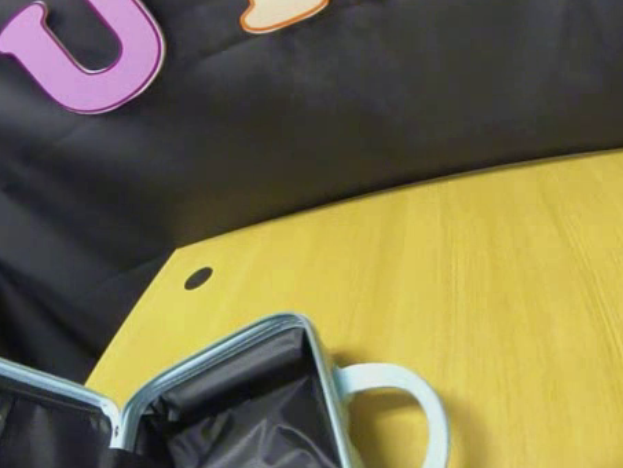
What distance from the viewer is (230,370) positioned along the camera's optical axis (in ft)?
1.293

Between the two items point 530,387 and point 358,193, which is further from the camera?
point 358,193

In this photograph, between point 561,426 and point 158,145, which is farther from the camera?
point 158,145

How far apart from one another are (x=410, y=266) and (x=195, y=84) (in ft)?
1.470

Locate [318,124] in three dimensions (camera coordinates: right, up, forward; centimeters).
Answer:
(0.9, 19.2, 66.2)

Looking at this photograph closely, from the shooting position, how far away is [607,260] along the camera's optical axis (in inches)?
15.89

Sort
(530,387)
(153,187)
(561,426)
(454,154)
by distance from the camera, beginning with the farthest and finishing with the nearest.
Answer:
(153,187) > (454,154) > (530,387) > (561,426)

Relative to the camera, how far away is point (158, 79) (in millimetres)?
642

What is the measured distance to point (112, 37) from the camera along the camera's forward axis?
0.596 metres

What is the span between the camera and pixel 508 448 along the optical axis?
0.879ft

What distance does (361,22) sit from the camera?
0.554 m

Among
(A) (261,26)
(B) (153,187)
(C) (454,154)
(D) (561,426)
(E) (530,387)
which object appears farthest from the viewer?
(B) (153,187)

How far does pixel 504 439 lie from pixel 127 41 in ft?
2.484

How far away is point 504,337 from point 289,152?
18.42 inches

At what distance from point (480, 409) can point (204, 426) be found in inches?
10.34

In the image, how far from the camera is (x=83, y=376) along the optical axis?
39.77 inches

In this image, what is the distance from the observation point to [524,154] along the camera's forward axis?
0.627 m

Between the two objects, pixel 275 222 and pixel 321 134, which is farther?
pixel 275 222

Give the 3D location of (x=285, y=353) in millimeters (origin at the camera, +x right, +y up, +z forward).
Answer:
(-24, -117, 374)

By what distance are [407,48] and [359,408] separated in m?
0.526

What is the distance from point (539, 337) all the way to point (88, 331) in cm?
107.4

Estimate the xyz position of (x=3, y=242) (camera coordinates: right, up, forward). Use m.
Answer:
(-0.754, 0.031, 0.903)

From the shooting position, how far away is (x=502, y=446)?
271mm
